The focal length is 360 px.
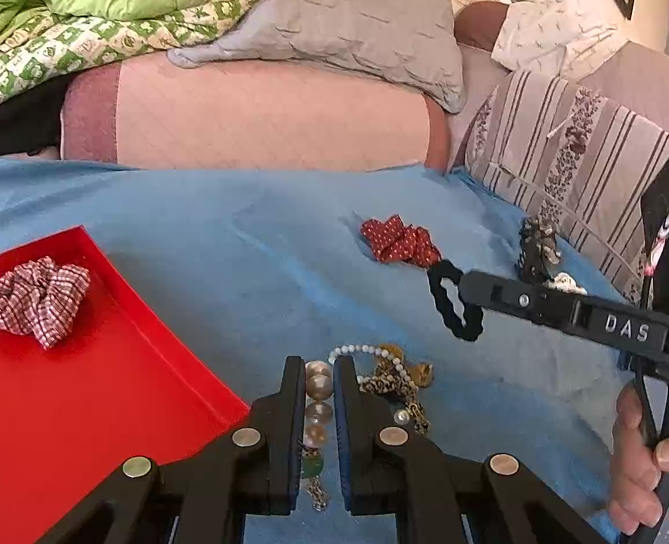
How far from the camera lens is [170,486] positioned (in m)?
0.063

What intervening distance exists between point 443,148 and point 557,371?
1.992 feet

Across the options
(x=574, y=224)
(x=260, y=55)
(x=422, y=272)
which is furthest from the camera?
(x=574, y=224)

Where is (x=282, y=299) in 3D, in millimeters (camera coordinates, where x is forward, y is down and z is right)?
(314, 24, -46)

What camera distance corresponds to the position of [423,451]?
0.074 m

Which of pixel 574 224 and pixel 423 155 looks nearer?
pixel 574 224

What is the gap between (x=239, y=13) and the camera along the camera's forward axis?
0.459 m

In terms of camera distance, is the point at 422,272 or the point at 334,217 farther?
the point at 334,217

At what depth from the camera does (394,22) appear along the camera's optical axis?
0.616 m

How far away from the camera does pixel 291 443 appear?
0.259 feet

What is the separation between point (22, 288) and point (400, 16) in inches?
31.77

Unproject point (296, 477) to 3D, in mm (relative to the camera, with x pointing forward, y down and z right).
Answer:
(71, 46, -8)

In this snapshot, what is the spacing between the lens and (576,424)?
259 mm

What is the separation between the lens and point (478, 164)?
76.7 cm

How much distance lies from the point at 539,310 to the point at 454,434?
0.141m

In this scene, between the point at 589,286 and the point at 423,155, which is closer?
the point at 589,286

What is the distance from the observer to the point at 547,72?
0.614 m

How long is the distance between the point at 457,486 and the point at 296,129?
0.608 meters

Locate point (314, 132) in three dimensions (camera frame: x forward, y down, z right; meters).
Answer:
(0.607, -0.251, -0.035)

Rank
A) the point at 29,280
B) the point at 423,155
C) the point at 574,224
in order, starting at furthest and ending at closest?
the point at 423,155 → the point at 574,224 → the point at 29,280

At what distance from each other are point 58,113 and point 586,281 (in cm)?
92.5

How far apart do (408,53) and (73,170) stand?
0.669 meters

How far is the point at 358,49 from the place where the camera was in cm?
58.6
